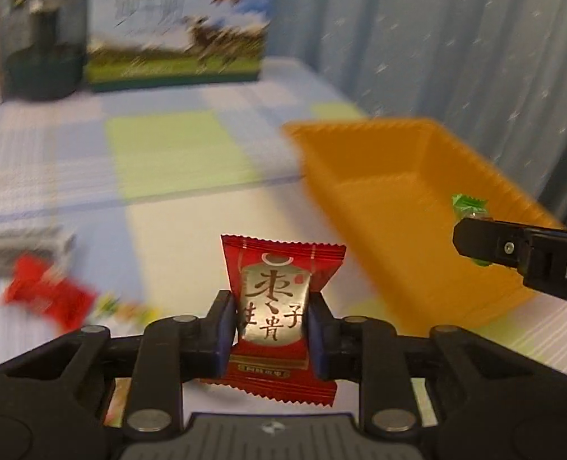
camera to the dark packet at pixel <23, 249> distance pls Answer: 28.3 centimeters
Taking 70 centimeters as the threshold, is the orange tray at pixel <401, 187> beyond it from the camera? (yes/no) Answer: no
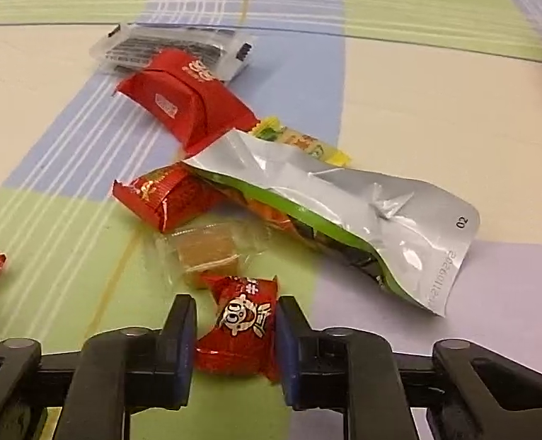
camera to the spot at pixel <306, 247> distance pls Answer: 19.8 centimeters
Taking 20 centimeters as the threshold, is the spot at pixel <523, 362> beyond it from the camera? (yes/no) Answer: no
